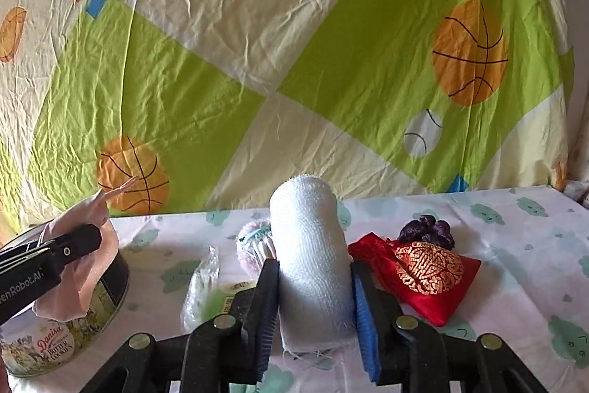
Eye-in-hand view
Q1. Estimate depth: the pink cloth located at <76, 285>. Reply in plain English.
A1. Somewhere near 0.137m.

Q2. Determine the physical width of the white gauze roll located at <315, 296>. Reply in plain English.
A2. It's about 0.029m across.

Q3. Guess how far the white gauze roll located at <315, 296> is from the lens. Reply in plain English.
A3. Approximately 0.103m.

